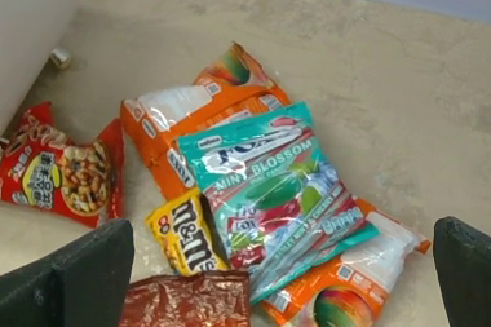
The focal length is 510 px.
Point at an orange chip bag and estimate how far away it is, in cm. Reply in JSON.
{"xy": [233, 89], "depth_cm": 53.1}
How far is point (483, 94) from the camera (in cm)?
60.0
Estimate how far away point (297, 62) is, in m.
0.60
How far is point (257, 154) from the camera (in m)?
0.48
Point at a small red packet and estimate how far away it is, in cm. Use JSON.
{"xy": [52, 173], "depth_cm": 45.8}
